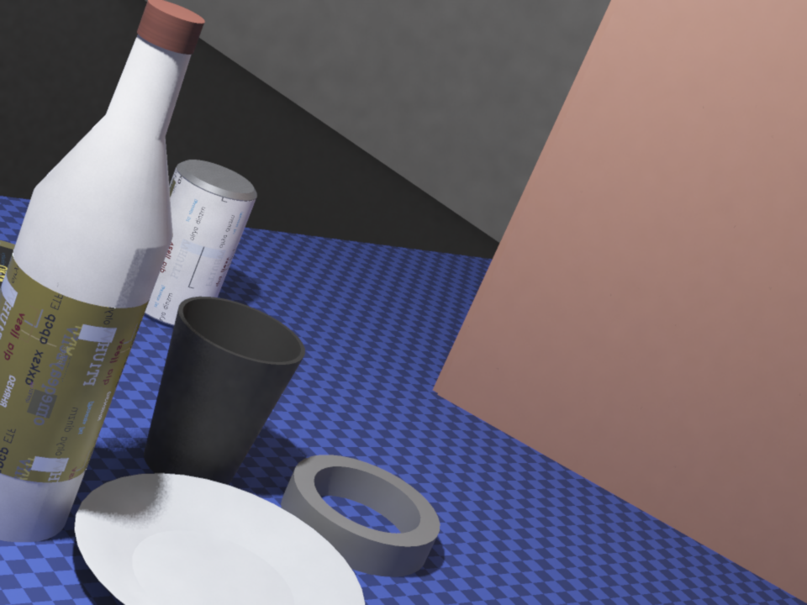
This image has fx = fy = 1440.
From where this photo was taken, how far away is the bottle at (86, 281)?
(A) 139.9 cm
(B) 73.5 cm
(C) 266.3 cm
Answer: (B) 73.5 cm
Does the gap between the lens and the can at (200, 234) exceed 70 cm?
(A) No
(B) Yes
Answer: (B) Yes
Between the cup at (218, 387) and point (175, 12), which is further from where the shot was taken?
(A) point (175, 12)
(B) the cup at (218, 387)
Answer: (B) the cup at (218, 387)
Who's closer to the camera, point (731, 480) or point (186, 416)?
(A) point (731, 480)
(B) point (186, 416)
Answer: (B) point (186, 416)
